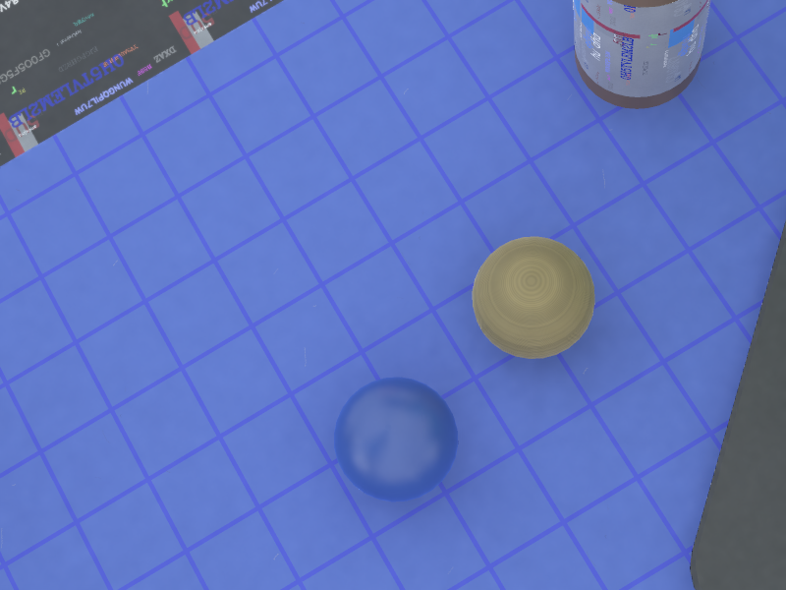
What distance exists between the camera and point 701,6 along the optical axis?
66.8 centimetres

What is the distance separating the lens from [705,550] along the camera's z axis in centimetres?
67.9

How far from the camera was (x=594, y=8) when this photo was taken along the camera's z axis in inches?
26.18

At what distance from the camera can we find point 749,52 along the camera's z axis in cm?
75.1

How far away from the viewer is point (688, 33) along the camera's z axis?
68.3cm

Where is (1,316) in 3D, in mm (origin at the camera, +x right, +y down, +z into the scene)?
(-197, 11, 762)

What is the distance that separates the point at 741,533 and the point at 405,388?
16.4 centimetres

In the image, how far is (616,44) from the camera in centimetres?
68.5

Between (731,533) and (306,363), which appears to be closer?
(731,533)

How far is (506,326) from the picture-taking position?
2.233 feet

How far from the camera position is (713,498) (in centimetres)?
68.5

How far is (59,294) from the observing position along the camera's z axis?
762mm

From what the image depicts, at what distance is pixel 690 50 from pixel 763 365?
15.0 cm

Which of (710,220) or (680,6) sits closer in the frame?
(680,6)

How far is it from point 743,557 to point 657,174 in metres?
0.189

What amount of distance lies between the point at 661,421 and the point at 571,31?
0.668 feet

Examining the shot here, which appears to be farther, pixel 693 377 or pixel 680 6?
pixel 693 377

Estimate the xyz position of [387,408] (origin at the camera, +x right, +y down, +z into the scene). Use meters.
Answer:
(-0.002, 0.050, 0.668)

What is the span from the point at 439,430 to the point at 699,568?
0.132m

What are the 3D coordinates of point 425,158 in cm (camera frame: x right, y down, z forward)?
(1.6, -6.8, 75.7)

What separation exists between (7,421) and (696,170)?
0.360 metres
